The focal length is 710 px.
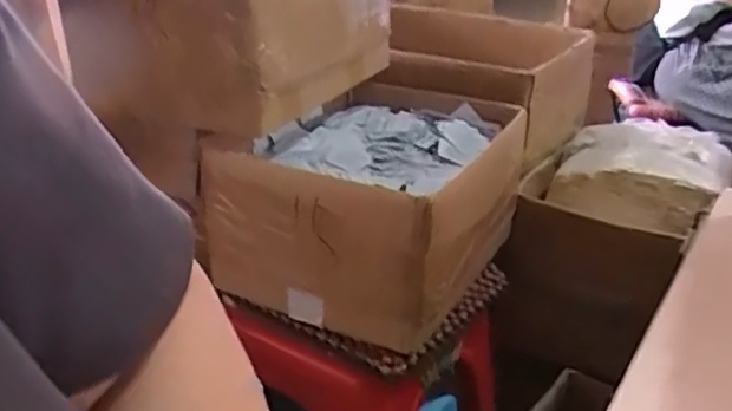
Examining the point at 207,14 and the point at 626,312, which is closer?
the point at 207,14

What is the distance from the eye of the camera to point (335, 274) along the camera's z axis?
2.493 feet

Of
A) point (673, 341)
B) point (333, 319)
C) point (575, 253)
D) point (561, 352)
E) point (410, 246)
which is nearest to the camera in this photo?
point (673, 341)

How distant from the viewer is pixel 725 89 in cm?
136.2

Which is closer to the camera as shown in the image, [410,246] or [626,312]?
[410,246]

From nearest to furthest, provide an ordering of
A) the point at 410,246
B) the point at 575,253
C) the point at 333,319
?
the point at 410,246
the point at 333,319
the point at 575,253

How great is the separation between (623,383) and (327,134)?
54.4 centimetres

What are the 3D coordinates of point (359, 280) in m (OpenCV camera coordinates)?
(-0.007, 0.078, 0.746)

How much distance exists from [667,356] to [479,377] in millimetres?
468

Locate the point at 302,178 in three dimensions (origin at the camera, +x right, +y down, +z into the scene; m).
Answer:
(-0.067, -0.028, 0.760)

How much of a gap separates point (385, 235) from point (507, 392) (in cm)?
46.2

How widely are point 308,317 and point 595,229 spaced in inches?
14.57

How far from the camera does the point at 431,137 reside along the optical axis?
95.7 centimetres

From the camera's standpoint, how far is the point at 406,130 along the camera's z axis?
3.078 ft

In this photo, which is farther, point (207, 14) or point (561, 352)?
point (561, 352)

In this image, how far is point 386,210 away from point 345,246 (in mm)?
64

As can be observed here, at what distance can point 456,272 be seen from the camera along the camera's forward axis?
808mm

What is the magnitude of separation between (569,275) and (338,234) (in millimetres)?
337

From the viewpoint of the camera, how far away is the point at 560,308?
940mm

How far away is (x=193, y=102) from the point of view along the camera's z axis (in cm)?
79.7

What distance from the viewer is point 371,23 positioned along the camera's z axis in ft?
3.201

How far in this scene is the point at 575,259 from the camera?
886 millimetres

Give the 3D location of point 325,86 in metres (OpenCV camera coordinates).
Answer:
(-0.054, -0.157, 0.947)
